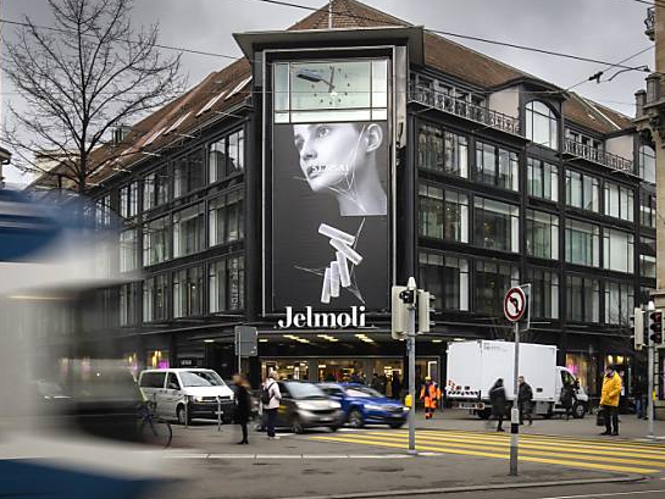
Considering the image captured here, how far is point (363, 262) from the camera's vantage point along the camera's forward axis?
51.7 meters

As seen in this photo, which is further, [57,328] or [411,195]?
[411,195]

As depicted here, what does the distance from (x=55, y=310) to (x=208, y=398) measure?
24.9m

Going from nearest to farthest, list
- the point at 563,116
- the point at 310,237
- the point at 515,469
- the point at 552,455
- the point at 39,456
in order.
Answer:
the point at 39,456, the point at 515,469, the point at 552,455, the point at 310,237, the point at 563,116

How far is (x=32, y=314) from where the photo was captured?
30.1 feet

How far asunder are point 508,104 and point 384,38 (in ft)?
36.5

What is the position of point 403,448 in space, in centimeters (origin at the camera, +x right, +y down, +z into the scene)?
(144, 406, 2261)

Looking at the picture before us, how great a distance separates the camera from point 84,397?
30.8 feet

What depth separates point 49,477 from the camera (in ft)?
29.9

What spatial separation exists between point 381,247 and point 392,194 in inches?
99.5

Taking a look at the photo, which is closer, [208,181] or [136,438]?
[136,438]

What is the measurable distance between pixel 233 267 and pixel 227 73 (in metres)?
18.4

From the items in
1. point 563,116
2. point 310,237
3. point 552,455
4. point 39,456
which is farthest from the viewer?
point 563,116

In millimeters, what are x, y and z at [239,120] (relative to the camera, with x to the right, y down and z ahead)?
(-4540, -6330, 53376)

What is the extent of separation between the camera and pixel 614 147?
227ft

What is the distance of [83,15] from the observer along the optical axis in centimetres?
2214

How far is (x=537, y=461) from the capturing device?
755 inches

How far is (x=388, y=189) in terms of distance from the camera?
169 ft

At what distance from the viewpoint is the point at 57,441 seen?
30.1ft

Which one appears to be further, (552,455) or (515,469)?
(552,455)

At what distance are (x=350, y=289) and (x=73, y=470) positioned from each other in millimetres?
42549

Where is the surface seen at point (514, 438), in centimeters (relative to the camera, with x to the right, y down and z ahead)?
(270, 281, 1649)

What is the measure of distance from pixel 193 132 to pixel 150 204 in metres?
8.45
